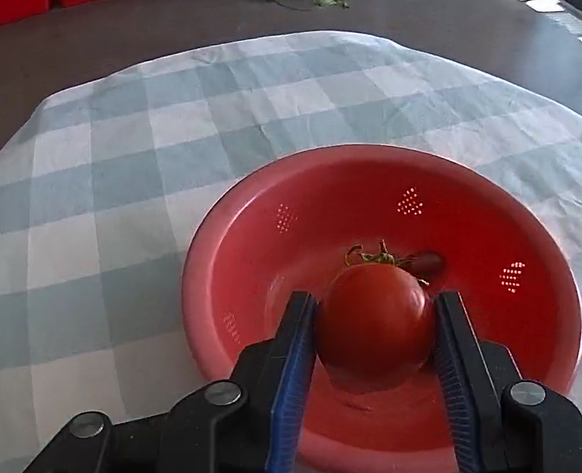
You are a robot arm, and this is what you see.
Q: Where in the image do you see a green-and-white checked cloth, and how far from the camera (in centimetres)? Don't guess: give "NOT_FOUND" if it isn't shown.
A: (91, 174), 35.4 centimeters
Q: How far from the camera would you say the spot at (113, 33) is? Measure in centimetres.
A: 168.2
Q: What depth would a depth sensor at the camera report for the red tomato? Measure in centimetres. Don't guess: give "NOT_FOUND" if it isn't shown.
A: 10.4
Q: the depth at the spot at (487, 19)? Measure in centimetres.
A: 184.9
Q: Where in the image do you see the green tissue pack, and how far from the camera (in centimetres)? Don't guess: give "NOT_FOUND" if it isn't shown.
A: NOT_FOUND
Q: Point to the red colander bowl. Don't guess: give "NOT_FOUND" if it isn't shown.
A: (269, 234)
